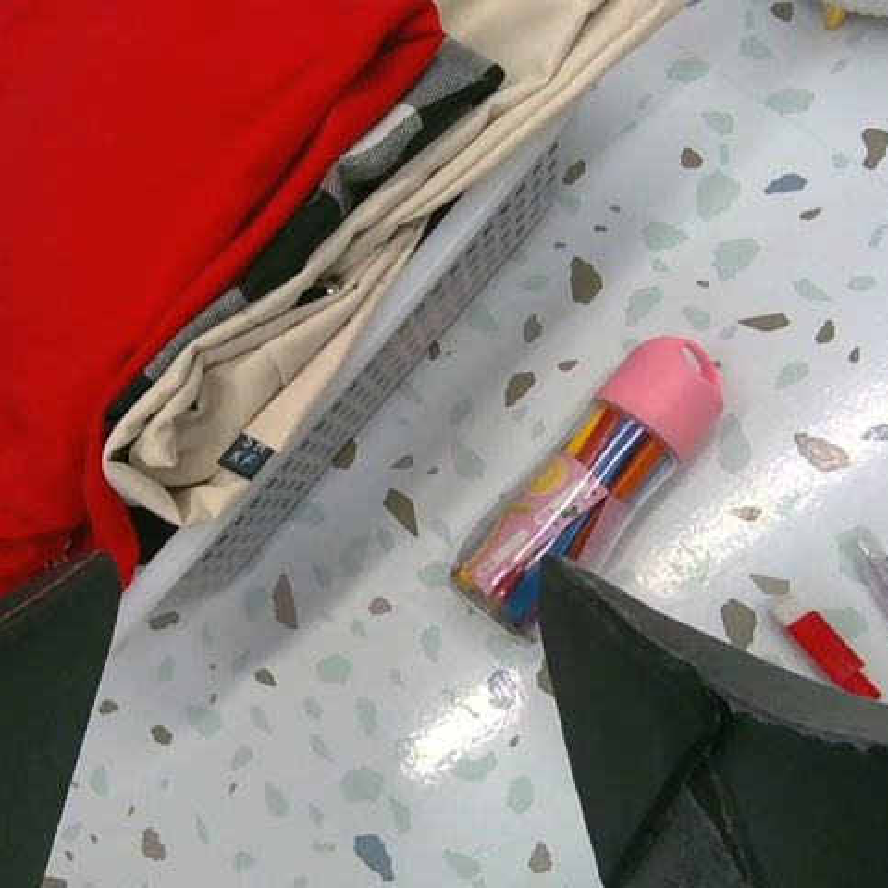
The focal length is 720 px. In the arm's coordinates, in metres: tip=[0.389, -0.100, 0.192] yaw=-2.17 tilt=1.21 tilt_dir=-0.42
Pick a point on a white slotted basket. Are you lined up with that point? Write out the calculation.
White slotted basket: at (507, 189)
Going straight down, the gripper lands at: (501, 624)
Error right in the image ≈ 0.028 m
Error up in the image ≈ 0.138 m
Image right, in the arm's axes = (cos(yaw), sin(yaw)) = (cos(-2.17), sin(-2.17)) = (-0.564, -0.826)
Image up, in the arm's axes = (-sin(yaw), cos(yaw)) = (0.826, -0.564)
Move = error right × image right + error up × image up = 0.028 × (-0.564, -0.826) + 0.138 × (0.826, -0.564) = (0.098, -0.101) m
Goal = tip + move = (0.389, -0.100) + (0.098, -0.101) = (0.487, -0.201) m
Length of the move = √(0.098² + (-0.101)²) = 0.141 m
Lined up (within 0.02 m)? 0.141 ≥ 0.02, so no
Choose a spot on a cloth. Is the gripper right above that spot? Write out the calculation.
Cloth: at (461, 78)
Going straight down, the gripper lands at: (501, 624)
Error right in the image ≈ 0.023 m (measured in the arm's xy plane; from this camera angle, the point appears left of the landing spot)
Error up in the image ≈ 0.160 m
Image right, in the arm's axes = (cos(yaw), sin(yaw)) = (cos(-2.17), sin(-2.17)) = (-0.564, -0.826)
Image up, in the arm's axes = (-sin(yaw), cos(yaw)) = (0.826, -0.564)
Move = error right × image right + error up × image up = 0.023 × (-0.564, -0.826) + 0.160 × (0.826, -0.564) = (0.119, -0.109) m
Goal = tip + move = (0.389, -0.100) + (0.119, -0.109) = (0.508, -0.209) m
Length of the move = √(0.119² + (-0.109)²) = 0.161 m
Lined up (within 0.02 m)? 0.161 ≥ 0.02, so no
